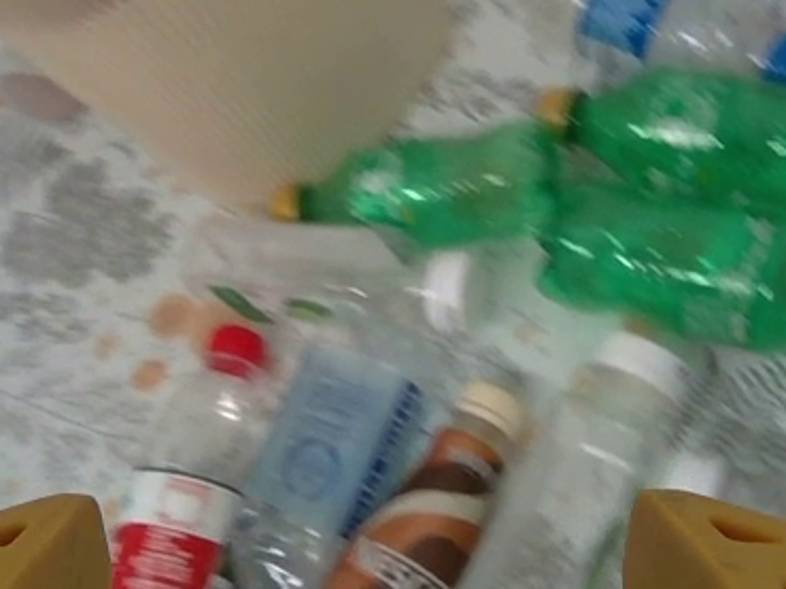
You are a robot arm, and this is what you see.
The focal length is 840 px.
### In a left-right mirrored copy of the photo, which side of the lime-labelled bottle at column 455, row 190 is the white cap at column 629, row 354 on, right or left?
left

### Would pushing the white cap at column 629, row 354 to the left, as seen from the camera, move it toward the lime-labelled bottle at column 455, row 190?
yes

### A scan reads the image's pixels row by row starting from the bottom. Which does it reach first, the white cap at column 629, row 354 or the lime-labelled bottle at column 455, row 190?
the white cap

